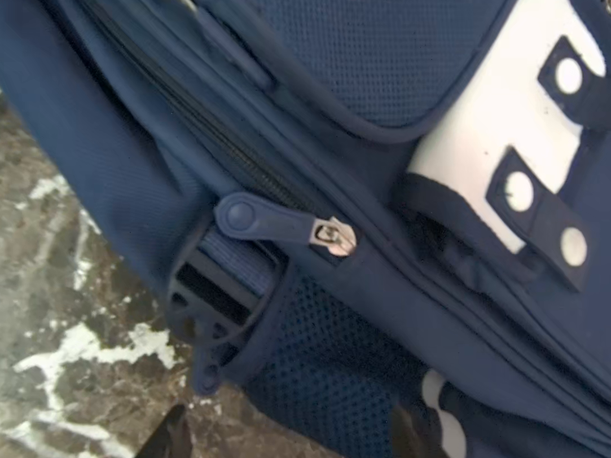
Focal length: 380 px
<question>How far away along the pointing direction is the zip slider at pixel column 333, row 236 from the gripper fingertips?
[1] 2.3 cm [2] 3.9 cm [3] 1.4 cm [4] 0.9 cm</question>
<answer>[2]</answer>
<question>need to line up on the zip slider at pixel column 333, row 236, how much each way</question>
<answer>1.5 cm right, then 1.8 cm up.</answer>
